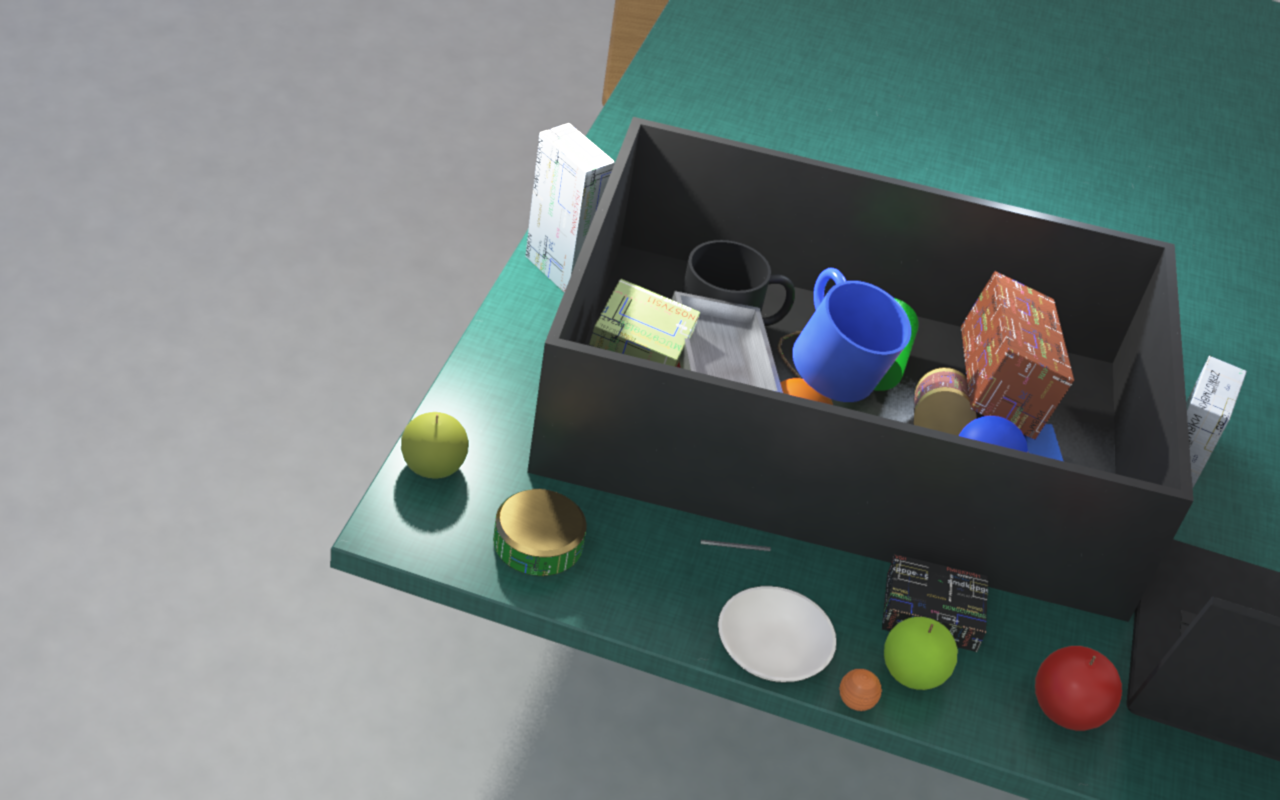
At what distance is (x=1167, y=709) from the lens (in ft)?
4.808

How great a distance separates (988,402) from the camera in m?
1.572

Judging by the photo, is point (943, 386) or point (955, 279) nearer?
point (943, 386)

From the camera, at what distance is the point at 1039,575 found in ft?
5.117

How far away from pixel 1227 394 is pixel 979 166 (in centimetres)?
63.9

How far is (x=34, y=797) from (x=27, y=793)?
0.44 inches

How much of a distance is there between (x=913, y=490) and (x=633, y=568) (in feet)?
0.890

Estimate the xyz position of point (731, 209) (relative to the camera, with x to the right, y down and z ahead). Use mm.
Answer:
(102, -213, 1830)

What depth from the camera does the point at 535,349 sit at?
174.4 cm

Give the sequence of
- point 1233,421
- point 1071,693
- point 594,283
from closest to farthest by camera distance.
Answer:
point 1071,693 < point 594,283 < point 1233,421

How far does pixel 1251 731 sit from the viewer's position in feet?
4.754

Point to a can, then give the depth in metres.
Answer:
[539, 532], 1.505 metres

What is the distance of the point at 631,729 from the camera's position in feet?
7.423

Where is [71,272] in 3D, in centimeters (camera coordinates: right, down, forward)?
(-97.0, -21.8, 279.0)

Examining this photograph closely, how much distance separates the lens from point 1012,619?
61.30 inches

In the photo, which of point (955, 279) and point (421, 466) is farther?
point (955, 279)

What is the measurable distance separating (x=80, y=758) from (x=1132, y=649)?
1.333 metres

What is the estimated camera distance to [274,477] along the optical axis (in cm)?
251.2
